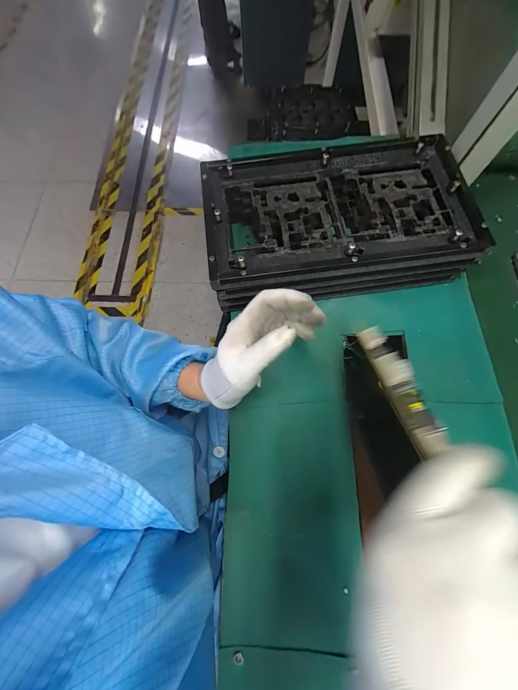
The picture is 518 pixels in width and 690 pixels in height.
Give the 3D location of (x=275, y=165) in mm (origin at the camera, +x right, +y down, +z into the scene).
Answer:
(23, -248, 371)

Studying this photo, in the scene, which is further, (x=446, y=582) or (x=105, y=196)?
(x=105, y=196)

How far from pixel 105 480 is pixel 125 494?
1.7cm

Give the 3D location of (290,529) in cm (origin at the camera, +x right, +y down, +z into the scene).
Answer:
(3.5, 20.4, 29.7)

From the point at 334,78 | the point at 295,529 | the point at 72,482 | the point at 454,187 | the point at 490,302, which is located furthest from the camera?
the point at 334,78

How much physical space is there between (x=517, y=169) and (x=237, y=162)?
0.46 m

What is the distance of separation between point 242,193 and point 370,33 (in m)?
0.51

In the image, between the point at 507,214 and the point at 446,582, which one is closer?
the point at 446,582

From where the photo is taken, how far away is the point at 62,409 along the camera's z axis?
0.640 feet

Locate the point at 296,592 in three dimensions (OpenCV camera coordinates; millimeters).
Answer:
(38, 250, 272)

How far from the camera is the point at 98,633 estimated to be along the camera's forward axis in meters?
0.14

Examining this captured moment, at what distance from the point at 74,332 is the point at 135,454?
174 mm

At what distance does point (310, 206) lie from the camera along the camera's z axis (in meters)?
0.35

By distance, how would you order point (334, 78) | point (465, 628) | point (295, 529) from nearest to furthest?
point (465, 628) → point (295, 529) → point (334, 78)

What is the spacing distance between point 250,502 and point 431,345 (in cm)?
30.5

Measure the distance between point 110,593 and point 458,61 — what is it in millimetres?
714

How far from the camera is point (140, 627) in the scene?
0.15m

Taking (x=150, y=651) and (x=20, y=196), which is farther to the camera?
(x=20, y=196)

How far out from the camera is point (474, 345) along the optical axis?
1.156 feet

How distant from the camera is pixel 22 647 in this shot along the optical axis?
0.12 meters

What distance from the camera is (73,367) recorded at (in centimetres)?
24.3

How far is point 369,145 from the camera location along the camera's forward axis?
37.2 centimetres

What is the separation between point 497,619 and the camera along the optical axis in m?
0.08
